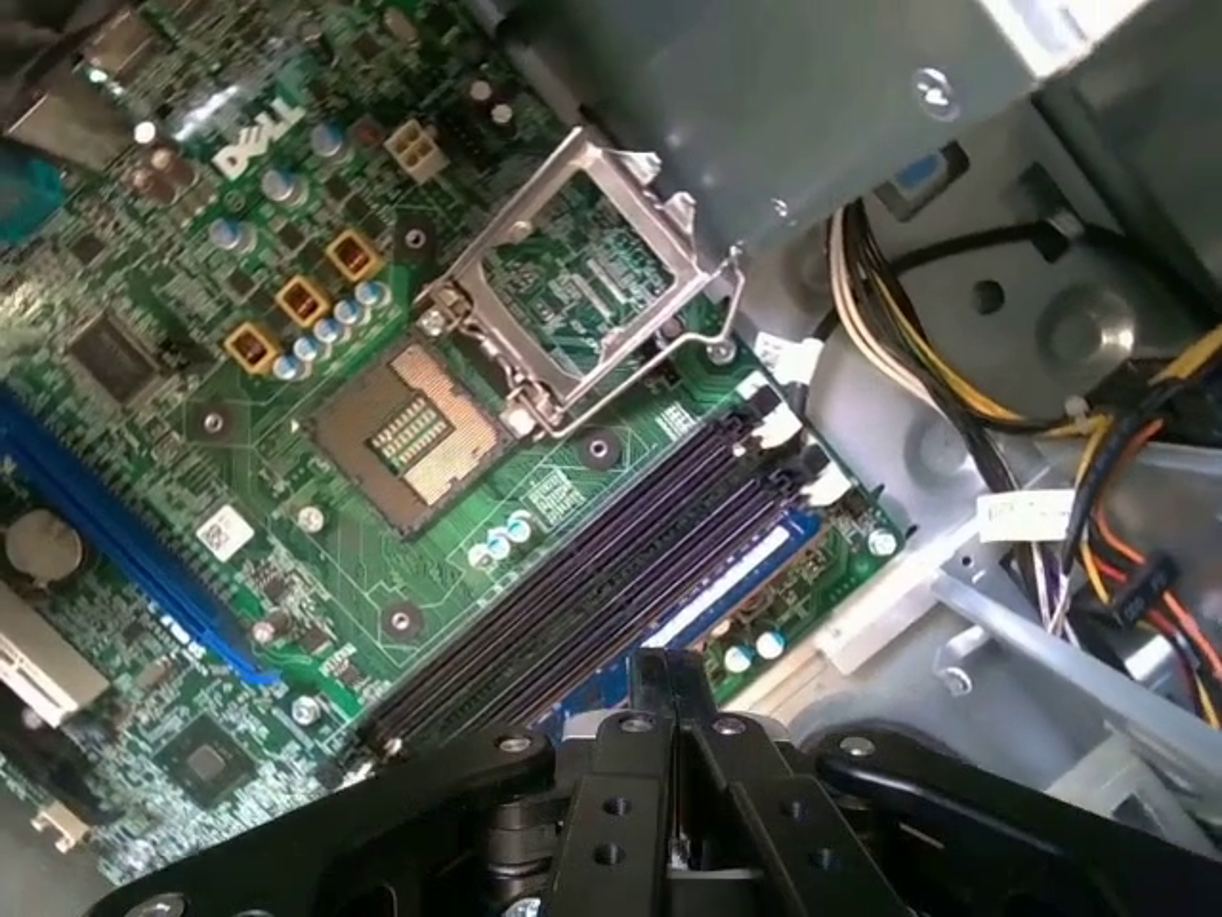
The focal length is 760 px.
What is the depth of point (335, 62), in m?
0.195
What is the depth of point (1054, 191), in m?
0.216
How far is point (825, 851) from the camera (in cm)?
7.9
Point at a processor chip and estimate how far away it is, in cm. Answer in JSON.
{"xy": [405, 430], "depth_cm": 20.9}
